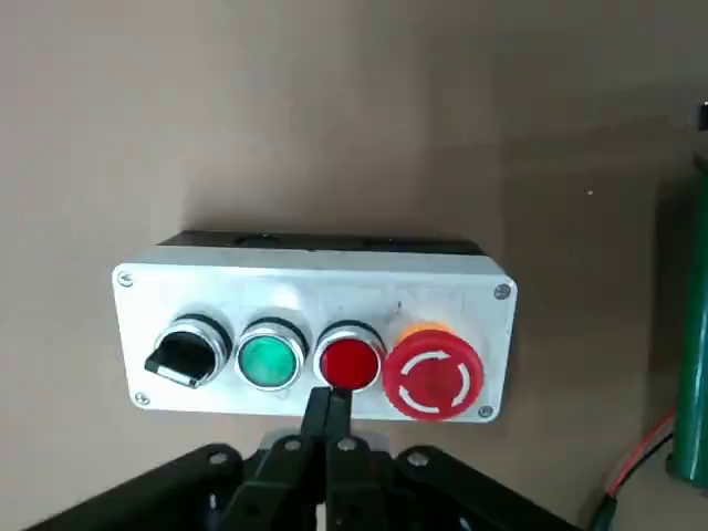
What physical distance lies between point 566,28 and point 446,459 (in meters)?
0.21

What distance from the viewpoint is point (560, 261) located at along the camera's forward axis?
0.785ft

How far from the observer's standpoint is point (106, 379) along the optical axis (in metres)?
0.27

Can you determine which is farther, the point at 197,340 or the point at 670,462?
the point at 670,462

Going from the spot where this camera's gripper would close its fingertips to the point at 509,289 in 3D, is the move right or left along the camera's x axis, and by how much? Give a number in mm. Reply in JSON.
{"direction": "right", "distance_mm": 71}

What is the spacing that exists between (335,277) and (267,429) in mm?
149

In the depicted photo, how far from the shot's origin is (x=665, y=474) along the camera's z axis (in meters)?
0.28

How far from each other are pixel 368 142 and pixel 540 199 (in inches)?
3.81

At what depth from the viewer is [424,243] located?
0.23 m

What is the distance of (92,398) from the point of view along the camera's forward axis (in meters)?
0.27

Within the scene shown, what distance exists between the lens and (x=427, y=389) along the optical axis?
165 mm

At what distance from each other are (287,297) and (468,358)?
7.6 cm

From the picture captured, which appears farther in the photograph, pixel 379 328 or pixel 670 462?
pixel 670 462

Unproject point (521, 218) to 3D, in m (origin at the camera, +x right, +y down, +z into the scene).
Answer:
(0.090, -0.029, 0.233)

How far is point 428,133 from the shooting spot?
22.1cm

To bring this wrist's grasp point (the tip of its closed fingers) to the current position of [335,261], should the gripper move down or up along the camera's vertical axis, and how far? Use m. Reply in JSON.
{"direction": "up", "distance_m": 0.055}

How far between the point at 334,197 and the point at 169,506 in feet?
0.56

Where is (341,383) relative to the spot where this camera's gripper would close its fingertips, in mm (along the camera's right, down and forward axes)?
(2, -5, 19)

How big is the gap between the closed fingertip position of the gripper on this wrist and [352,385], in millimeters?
21

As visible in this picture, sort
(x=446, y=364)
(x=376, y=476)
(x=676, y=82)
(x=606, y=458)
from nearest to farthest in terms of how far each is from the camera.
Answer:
(x=376, y=476), (x=446, y=364), (x=676, y=82), (x=606, y=458)

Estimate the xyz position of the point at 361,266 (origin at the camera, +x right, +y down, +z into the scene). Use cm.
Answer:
(0.2, -0.2, 18.3)

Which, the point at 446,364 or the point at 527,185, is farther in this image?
the point at 527,185

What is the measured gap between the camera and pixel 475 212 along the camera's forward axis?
23.3 cm

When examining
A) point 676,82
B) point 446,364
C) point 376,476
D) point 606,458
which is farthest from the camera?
point 606,458

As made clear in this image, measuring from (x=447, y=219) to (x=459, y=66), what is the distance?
77mm

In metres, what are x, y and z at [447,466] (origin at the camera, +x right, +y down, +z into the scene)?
(0.021, 0.046, 0.100)

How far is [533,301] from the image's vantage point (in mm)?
246
